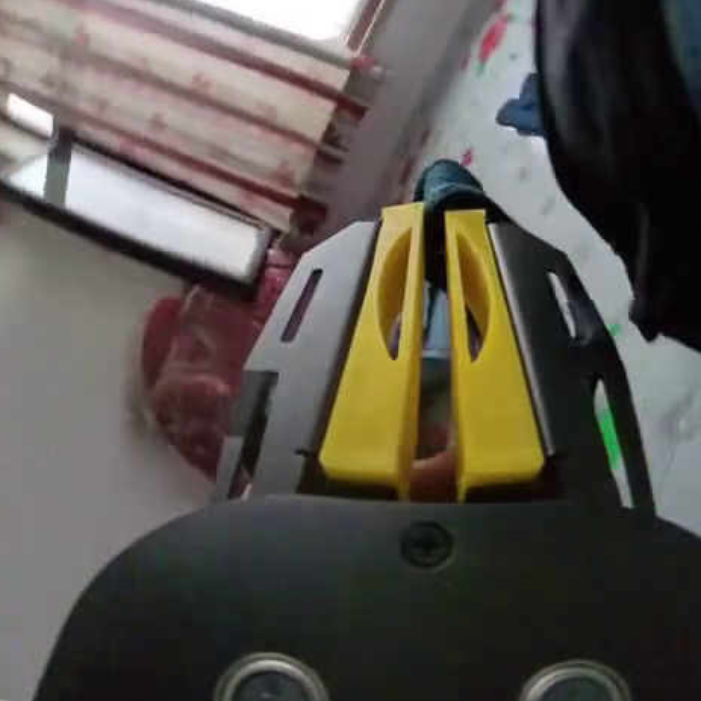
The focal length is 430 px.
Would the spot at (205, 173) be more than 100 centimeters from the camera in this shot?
yes
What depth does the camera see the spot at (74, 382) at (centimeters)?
242.8 centimeters
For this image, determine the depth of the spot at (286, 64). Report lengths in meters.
1.875 meters
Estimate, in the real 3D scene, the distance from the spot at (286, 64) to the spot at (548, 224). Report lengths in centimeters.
174.4 centimeters
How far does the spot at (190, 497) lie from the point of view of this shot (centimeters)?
242.7 centimeters
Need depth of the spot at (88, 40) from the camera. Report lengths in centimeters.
177.4 centimeters
